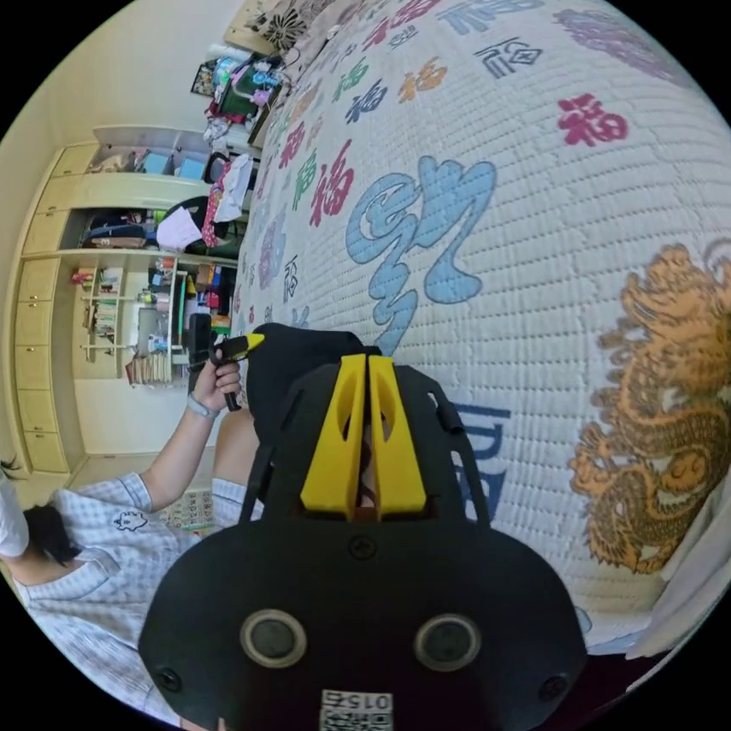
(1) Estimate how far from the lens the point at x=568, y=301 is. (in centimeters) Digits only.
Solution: 9.1
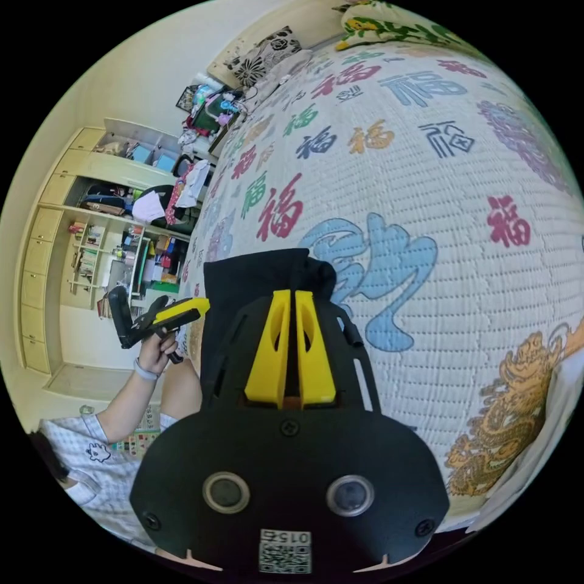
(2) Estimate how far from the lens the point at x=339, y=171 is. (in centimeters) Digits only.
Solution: 18.3
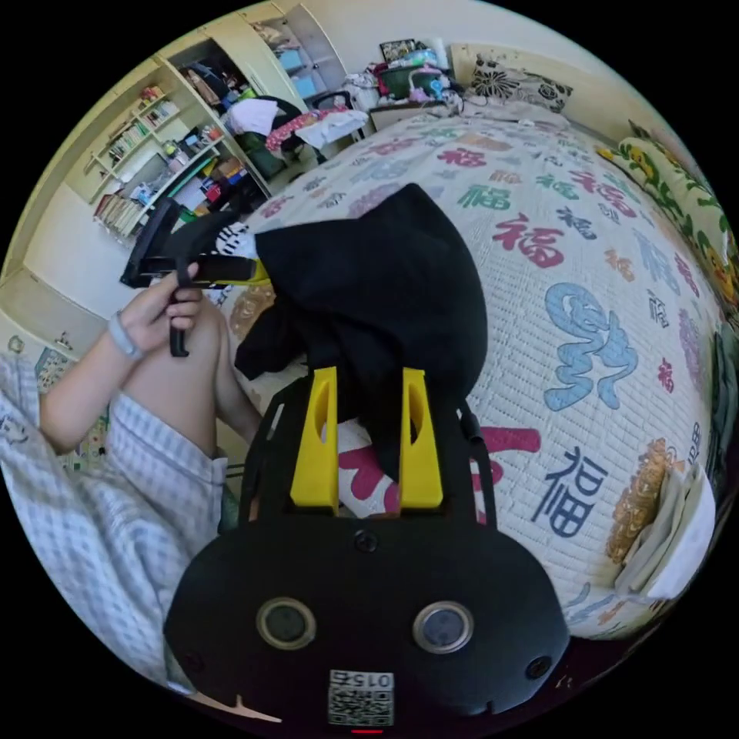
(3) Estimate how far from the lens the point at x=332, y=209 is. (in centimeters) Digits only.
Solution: 39.2
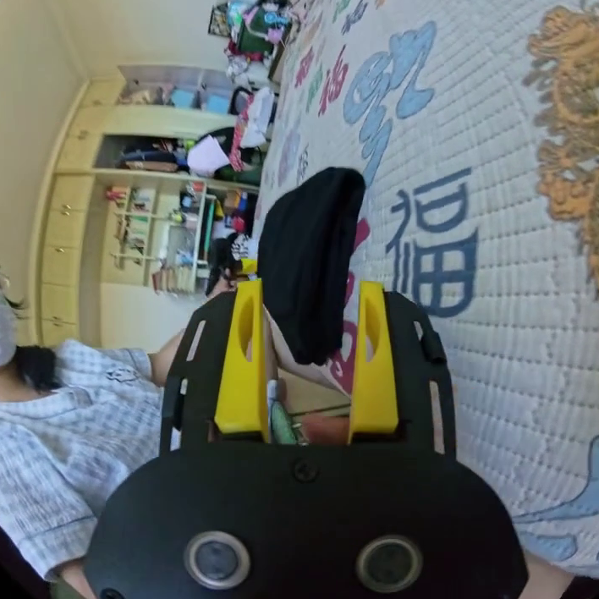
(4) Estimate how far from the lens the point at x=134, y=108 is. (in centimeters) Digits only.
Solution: 177.0
